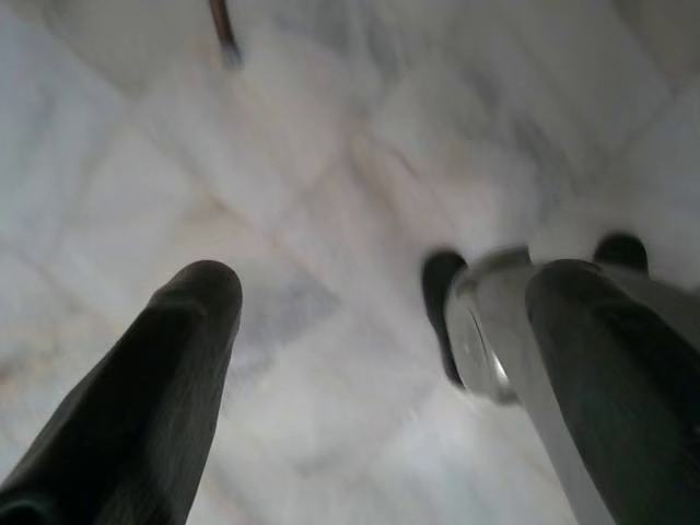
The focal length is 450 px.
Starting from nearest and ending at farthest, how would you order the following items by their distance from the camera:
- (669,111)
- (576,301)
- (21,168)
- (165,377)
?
(165,377) < (576,301) < (669,111) < (21,168)

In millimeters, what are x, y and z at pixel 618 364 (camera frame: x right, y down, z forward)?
(41, 16, 69)

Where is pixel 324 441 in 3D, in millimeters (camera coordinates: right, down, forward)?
(-41, 247, 617)

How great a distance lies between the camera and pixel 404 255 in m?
0.594

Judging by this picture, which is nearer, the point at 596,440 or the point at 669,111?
the point at 596,440

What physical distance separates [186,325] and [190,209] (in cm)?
57.6

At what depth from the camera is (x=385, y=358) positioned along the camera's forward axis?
0.603 metres

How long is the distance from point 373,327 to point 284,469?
0.238m

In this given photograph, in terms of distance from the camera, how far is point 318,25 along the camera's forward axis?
0.581 metres

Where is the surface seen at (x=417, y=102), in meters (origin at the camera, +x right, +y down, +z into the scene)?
(0.083, -0.210, 0.580)

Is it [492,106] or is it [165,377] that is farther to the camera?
[492,106]

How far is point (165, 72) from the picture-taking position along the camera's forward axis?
0.595 m

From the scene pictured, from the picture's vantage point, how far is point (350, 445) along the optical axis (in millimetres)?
615

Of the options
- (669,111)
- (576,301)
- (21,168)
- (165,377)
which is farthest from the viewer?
(21,168)

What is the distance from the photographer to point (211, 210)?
0.607 m

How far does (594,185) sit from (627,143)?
6.5 centimetres

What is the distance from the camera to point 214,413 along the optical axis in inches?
3.36

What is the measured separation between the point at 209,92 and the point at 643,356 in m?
0.627

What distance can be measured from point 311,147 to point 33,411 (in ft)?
1.814

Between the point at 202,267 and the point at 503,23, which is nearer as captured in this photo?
the point at 202,267

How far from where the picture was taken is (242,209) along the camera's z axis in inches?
23.78

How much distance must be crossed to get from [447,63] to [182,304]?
0.582 metres

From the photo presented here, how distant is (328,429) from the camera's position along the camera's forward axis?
0.615 meters
